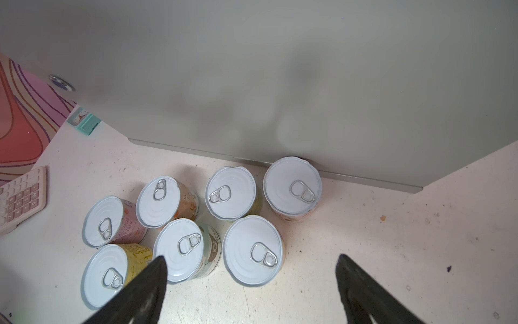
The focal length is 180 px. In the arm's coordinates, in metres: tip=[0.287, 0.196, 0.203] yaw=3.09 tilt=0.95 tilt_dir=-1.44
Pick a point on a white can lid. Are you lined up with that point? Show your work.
White can lid: pixel (252, 242)
Going straight down, the gripper lands at: (274, 261)
Gap right in the image ≈ -0.025 m
Gap up in the image ≈ 0.020 m
Image right, in the arm's axes = (cos(yaw), sin(yaw)) = (cos(3.09), sin(3.09)) = (-0.999, 0.052)
Image up, in the arm's axes = (-sin(yaw), cos(yaw)) = (-0.052, -0.999)
Move = gap right · image right + gap up · image up = -0.025 · (-0.999, 0.052) + 0.020 · (-0.052, -0.999) = (0.024, -0.021) m
Target = tip + move = (0.287, 0.196) + (0.024, -0.021) = (0.311, 0.175) m
Length of the move = √(0.024² + (-0.021)²) = 0.032 m
Lined up (within 0.02 m)? 0.032 ≥ 0.02, so no
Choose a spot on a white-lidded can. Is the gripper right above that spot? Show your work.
White-lidded can: pixel (292, 182)
Going straight down, the gripper lands at: (274, 261)
Gap right in the image ≈ 0.030 m
Gap up in the image ≈ 0.087 m
Image right, in the arm's axes = (cos(yaw), sin(yaw)) = (cos(3.09), sin(3.09)) = (-0.999, 0.052)
Image up, in the arm's axes = (-sin(yaw), cos(yaw)) = (-0.052, -0.999)
Move = gap right · image right + gap up · image up = 0.030 · (-0.999, 0.052) + 0.087 · (-0.052, -0.999) = (-0.034, -0.085) m
Target = tip + move = (0.287, 0.196) + (-0.034, -0.085) = (0.253, 0.111) m
Length of the move = √((-0.034)² + (-0.085)²) = 0.092 m
Lined up (within 0.02 m)? 0.092 ≥ 0.02, so no
